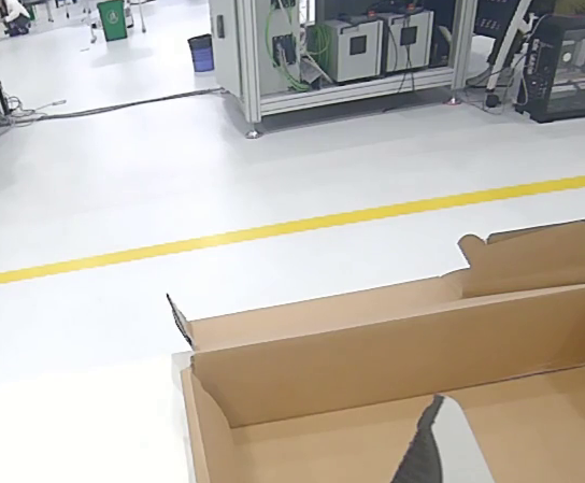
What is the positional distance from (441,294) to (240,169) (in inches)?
84.92

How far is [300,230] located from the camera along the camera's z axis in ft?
7.107

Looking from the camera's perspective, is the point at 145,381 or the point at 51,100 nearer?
the point at 145,381

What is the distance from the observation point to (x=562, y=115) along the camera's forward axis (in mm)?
3096

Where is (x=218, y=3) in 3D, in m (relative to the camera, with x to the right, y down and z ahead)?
(-0.426, -1.310, 3.202)

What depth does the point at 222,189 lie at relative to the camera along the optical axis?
2.543 metres

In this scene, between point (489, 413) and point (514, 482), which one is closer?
point (514, 482)

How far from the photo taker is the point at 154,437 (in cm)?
38.4

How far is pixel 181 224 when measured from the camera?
7.442 feet

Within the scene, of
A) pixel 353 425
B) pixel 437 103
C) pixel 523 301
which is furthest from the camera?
pixel 437 103

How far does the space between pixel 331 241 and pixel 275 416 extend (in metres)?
1.704

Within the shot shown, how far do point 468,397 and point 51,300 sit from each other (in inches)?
67.18

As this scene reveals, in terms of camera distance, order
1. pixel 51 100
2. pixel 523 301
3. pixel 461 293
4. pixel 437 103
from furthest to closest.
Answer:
pixel 51 100
pixel 437 103
pixel 461 293
pixel 523 301

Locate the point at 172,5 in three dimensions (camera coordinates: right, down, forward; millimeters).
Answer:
(-1310, -2533, 6088)

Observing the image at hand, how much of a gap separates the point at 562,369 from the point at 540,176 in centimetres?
223.8

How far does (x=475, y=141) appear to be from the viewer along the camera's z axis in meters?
2.873

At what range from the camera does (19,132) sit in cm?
362.3

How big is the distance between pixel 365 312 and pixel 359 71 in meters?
2.704

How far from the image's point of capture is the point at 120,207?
2.455 m

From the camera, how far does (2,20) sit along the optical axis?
5758mm

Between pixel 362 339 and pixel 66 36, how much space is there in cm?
636.9

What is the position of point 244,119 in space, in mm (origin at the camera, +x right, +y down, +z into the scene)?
(-297, -720, 3367)

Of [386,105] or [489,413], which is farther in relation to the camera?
[386,105]
